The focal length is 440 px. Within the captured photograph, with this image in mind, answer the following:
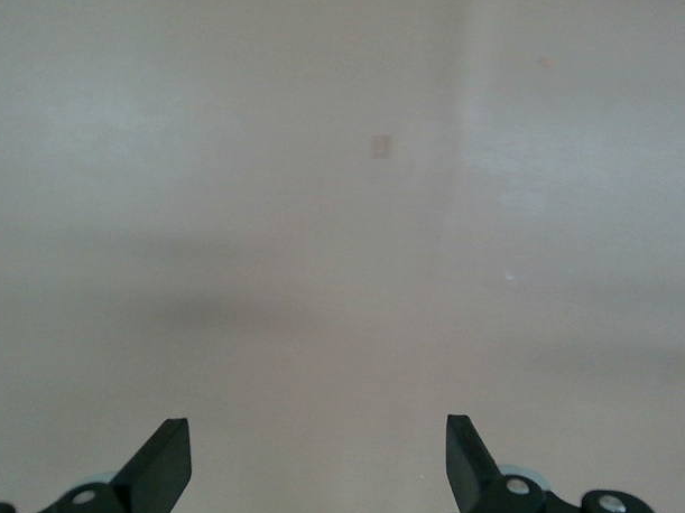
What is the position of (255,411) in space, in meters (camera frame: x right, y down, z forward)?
(-0.125, 0.223, 0.621)

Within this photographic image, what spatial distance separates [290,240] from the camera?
585 mm

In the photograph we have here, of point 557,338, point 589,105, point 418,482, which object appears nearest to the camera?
point 589,105

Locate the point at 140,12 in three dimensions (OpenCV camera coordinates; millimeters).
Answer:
(-252, -305, 545)

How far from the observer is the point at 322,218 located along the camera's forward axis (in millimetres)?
579

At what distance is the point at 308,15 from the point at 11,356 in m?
0.623

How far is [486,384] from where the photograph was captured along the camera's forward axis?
0.603 m

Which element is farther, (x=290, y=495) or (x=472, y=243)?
(x=290, y=495)

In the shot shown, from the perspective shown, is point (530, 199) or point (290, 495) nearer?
point (530, 199)

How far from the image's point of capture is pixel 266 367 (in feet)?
2.009

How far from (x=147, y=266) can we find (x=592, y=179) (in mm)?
603

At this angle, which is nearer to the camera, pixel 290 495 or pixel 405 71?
pixel 405 71

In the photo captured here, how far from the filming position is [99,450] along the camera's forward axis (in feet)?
2.086

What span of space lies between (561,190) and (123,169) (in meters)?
0.575

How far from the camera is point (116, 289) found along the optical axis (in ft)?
1.967

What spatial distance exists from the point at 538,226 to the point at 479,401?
0.256 meters

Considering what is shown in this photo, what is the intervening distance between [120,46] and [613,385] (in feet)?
2.624

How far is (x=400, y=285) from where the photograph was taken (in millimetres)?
587

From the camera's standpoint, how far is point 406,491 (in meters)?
0.631

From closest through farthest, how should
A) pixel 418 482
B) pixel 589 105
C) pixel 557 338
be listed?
pixel 589 105
pixel 557 338
pixel 418 482

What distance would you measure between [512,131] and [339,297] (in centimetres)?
31.3

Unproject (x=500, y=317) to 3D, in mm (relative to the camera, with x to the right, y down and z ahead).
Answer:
(216, 84, 589)

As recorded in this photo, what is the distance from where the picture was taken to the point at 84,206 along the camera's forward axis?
58.4cm
